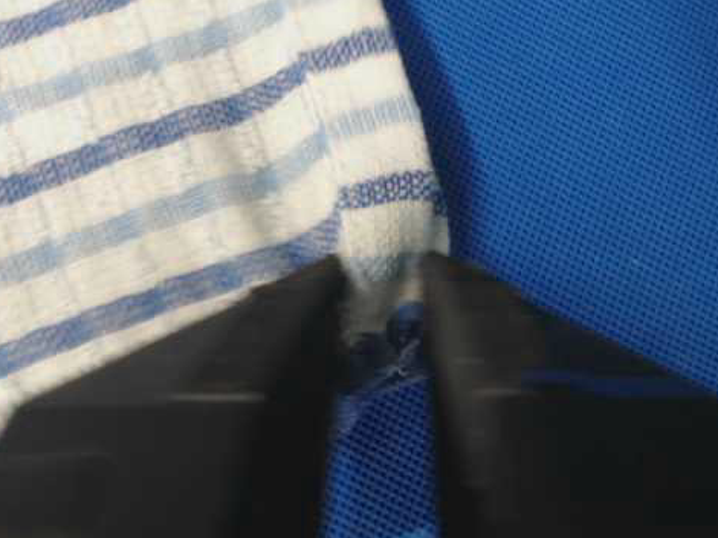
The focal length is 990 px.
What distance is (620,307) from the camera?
17.1 centimetres

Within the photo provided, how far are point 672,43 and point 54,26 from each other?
0.113 metres

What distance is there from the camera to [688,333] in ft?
0.560

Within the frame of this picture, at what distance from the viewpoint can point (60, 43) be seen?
0.588 ft

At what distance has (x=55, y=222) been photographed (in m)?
0.175

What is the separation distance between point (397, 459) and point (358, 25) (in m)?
0.077

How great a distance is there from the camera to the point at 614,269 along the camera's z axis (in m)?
0.171

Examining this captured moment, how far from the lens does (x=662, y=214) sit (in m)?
0.174

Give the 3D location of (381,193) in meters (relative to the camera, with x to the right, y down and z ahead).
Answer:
(0.004, -0.013, 0.168)

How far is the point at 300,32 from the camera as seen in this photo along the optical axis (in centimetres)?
17.6

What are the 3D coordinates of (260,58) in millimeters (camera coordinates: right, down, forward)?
(-18, -38, 179)

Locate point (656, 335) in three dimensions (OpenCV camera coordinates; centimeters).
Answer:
(5.1, 1.1, 17.0)

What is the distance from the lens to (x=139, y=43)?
17.9 cm

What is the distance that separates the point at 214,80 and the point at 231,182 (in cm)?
1.9

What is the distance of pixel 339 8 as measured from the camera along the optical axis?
17.6cm

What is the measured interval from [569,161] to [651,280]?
0.083 feet

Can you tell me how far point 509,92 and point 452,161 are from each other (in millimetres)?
17

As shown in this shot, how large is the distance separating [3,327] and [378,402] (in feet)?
0.216
